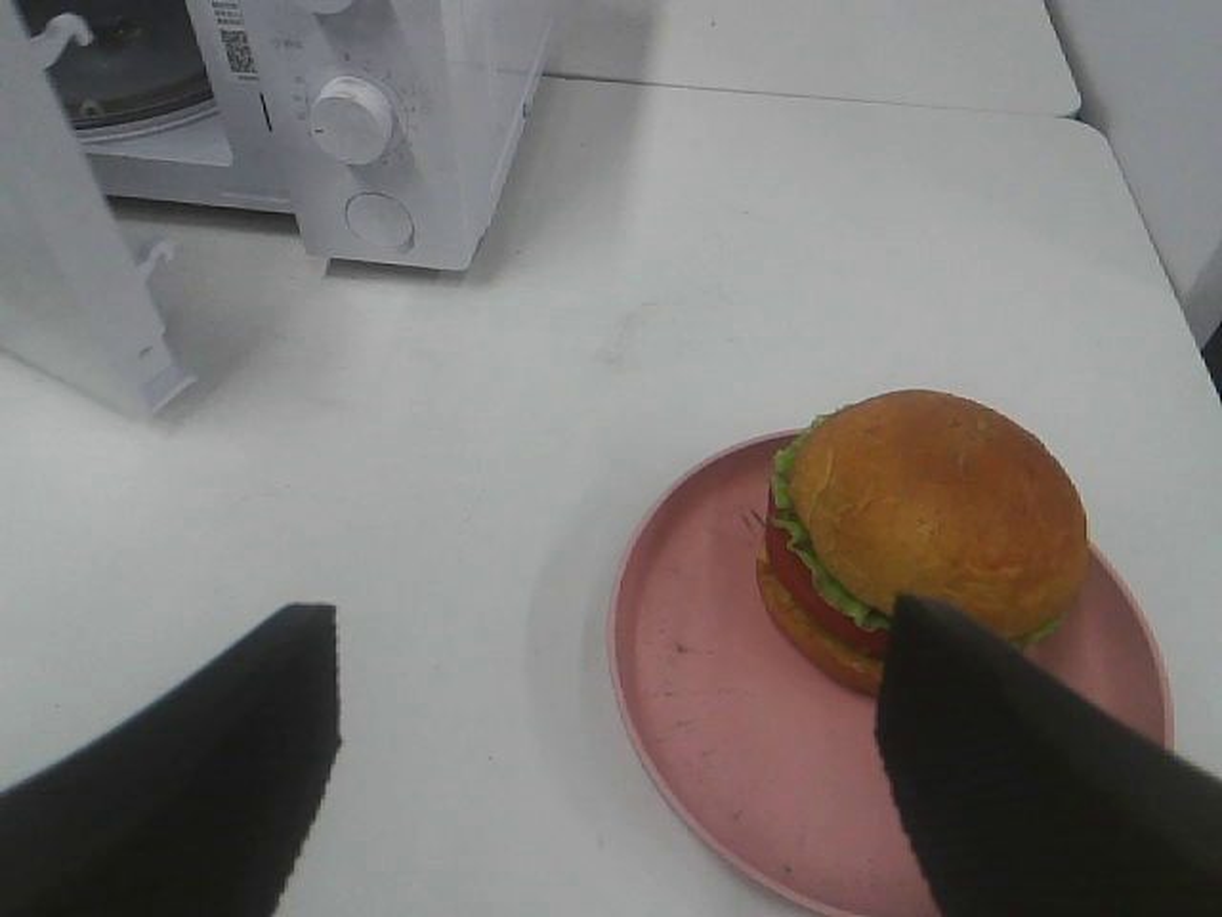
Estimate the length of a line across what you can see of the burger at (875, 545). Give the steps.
Real size: about 12.3 cm
Edges: (759, 584), (1071, 481)
Size in pixels = sqrt((1071 - 759)^2 + (584 - 481)^2) = 329 px
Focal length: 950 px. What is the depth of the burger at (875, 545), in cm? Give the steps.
Distance = focal length * real size / size in pixels = 950 * 12.3 / 329 = 35.5 cm
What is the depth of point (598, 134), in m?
0.648
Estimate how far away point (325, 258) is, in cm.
55.3
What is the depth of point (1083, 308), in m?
0.545
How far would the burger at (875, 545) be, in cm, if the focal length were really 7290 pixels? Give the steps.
Distance = focal length * real size / size in pixels = 7290 * 12.3 / 329 = 272.5 cm
